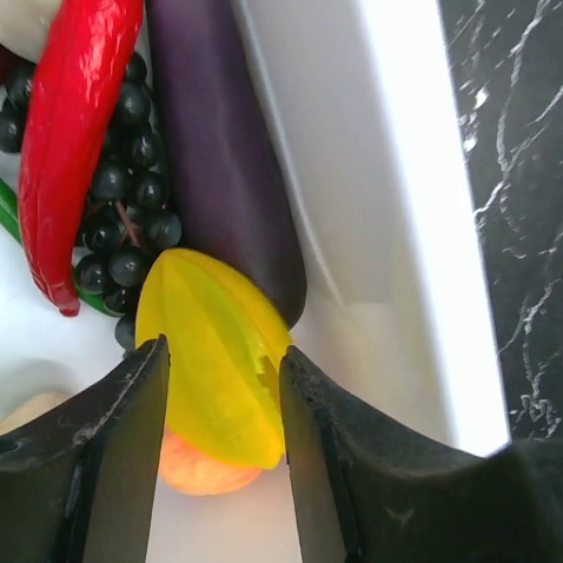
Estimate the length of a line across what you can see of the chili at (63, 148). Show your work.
True size ~ 2.9 cm
Endpoints: (24, 140), (98, 156)
Size in the image = sqrt((98 - 24)**2 + (156 - 140)**2) = 76 px
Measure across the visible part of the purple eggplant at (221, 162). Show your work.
True size ~ 4.5 cm
Endpoints: (172, 175), (274, 150)
Size in the image = sqrt((274 - 172)**2 + (175 - 150)**2) = 105 px
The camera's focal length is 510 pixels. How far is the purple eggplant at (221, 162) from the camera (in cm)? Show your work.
Distance = focal length * true size / size in the image = 510 * 4.5 / 105 = 21.9 cm
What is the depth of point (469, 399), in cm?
13.4
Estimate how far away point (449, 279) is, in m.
0.124
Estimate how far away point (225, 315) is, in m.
0.191
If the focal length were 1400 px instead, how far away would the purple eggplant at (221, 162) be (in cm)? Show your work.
Distance = focal length * true size / size in the image = 1400 * 4.5 / 105 = 60.0 cm
